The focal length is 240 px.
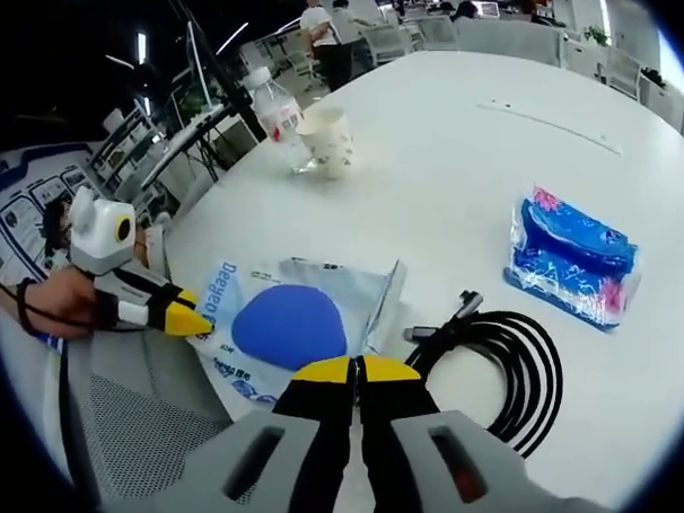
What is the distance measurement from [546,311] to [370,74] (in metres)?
0.814

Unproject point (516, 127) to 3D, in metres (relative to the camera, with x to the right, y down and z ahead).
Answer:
(0.264, -0.194, 0.250)

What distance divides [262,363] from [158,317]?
106mm

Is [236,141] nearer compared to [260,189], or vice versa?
[260,189]

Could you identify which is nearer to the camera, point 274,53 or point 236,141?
point 236,141

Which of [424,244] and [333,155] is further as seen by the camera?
[333,155]

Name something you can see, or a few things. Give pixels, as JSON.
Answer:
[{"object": "coiled black cable", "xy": [502, 374]}, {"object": "small blue tissue pack", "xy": [570, 256]}]

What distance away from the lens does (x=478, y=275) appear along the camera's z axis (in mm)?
172

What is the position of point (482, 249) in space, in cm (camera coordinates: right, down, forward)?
(12.2, -0.5, 18.2)

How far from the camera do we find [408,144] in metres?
0.305

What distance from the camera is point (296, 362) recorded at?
16.8cm

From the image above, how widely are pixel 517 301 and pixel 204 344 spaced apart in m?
0.278

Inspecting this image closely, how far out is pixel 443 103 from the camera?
0.353 metres

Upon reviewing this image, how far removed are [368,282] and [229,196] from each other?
1.194ft

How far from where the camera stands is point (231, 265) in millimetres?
236

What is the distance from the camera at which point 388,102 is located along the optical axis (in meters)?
0.423

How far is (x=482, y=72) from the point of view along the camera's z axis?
0.411m

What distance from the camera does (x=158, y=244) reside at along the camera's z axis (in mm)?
795
